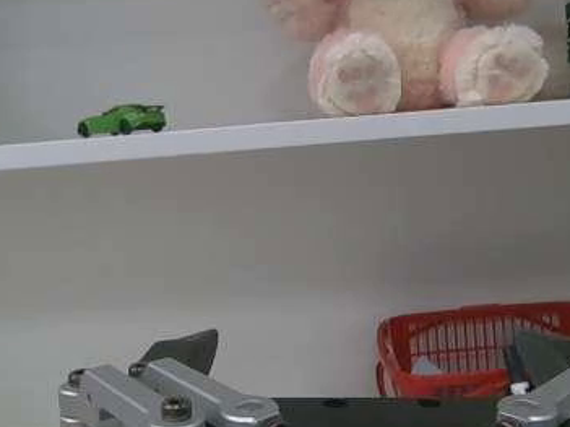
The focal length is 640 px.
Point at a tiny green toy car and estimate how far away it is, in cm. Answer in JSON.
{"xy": [122, 120], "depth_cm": 51.7}
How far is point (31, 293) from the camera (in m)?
0.737
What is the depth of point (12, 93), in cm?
70.6
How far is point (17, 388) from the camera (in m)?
0.753
